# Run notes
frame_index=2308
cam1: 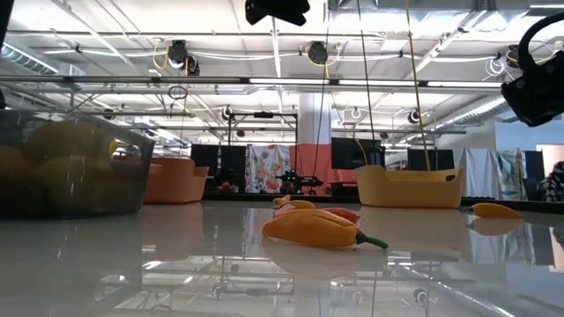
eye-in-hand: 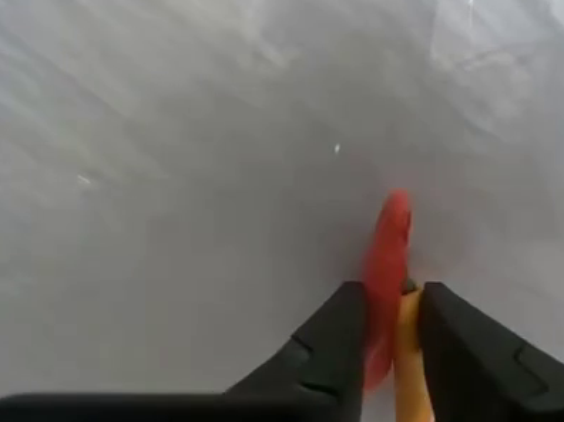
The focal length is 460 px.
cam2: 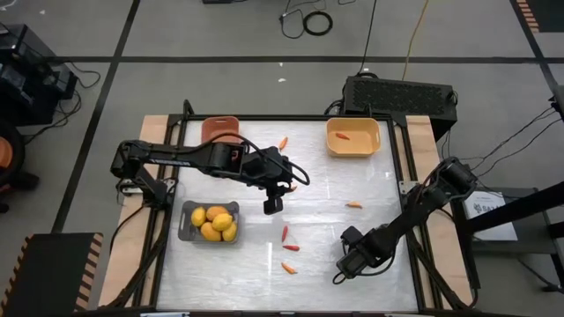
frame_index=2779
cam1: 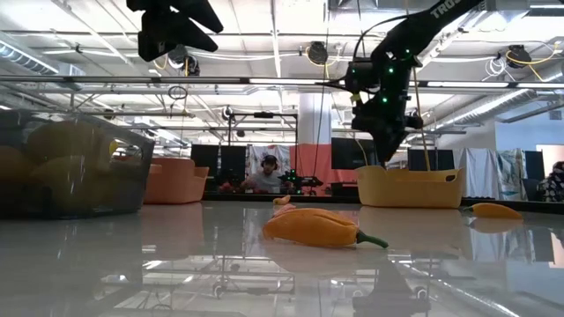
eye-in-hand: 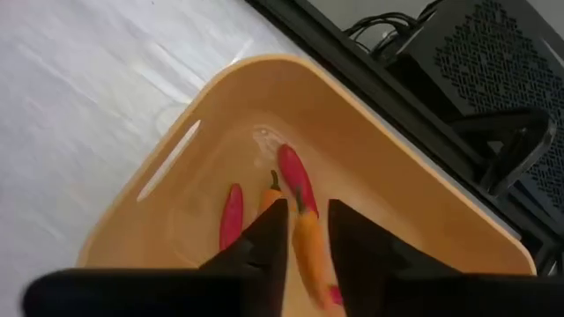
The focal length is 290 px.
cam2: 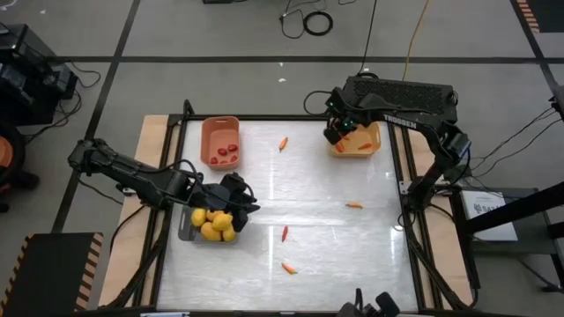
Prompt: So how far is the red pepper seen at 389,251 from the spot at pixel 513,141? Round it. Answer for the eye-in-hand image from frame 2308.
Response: 0.04 metres

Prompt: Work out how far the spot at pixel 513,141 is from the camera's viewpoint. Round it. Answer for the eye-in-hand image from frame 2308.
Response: 0.10 metres

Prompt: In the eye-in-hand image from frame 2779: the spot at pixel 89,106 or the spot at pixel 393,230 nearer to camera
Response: the spot at pixel 89,106

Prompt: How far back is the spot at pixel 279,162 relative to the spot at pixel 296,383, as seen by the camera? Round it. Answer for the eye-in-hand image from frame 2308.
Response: 0.05 metres

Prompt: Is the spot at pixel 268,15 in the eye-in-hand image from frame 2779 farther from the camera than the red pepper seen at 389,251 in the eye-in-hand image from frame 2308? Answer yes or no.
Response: yes

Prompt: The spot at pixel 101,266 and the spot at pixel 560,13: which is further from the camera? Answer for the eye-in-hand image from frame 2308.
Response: the spot at pixel 101,266

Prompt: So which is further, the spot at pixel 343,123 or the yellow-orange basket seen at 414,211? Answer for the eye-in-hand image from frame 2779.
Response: the yellow-orange basket seen at 414,211

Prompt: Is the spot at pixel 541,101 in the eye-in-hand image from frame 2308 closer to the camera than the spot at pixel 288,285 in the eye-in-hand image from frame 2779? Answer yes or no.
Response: yes

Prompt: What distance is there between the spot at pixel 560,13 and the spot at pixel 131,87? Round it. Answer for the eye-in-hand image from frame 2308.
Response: 0.09 metres

